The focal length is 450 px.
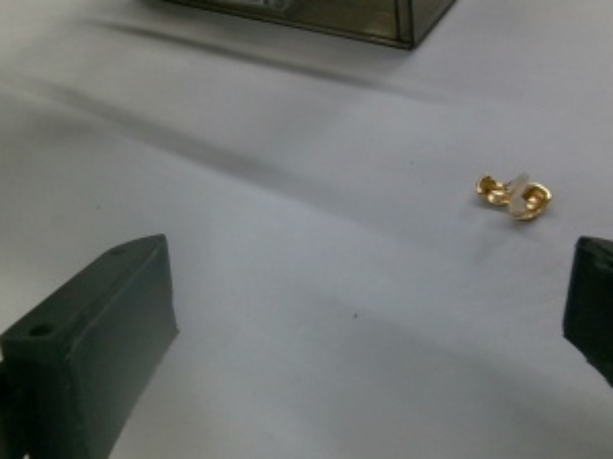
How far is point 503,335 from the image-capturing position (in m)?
0.130

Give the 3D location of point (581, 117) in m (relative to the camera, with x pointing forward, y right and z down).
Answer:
(0.169, 0.108, -0.044)

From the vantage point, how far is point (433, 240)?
0.504ft

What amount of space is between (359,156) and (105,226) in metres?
0.114

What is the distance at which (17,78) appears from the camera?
0.297m

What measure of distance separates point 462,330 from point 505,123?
0.091 m

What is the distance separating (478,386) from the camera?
12.4 cm

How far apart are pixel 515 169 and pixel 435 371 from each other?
0.273 feet

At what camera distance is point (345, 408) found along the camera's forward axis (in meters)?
0.130

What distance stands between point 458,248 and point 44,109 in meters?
0.248

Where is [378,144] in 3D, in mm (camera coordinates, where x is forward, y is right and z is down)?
(186, 31, -36)

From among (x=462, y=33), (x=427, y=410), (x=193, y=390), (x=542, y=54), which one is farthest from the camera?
(x=462, y=33)

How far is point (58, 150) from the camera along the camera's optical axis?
23.9cm

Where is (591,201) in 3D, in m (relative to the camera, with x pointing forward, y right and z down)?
(0.147, 0.098, -0.009)

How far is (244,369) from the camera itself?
144mm

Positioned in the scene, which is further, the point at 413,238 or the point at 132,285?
the point at 413,238

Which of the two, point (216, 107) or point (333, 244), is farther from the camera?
point (216, 107)

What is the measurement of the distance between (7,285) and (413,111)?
0.187 meters

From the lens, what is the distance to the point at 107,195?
209mm

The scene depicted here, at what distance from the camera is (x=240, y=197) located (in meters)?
0.188

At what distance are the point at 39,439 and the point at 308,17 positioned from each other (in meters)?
0.232

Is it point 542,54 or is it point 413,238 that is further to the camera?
point 542,54

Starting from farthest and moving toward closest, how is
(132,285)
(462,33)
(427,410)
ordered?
(462,33) → (427,410) → (132,285)
